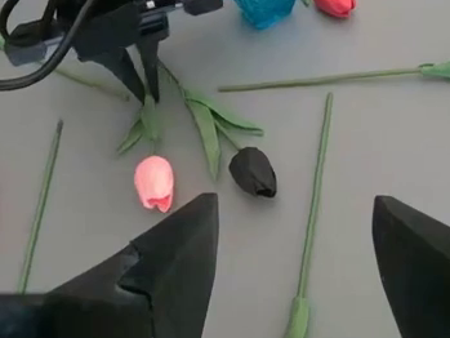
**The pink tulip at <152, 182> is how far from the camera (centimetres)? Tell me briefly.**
The pink tulip at <152, 182> has a depth from the camera of 33.9 centimetres.

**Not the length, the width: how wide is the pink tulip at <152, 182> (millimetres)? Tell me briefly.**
In reality, the pink tulip at <152, 182> is 33 millimetres wide.

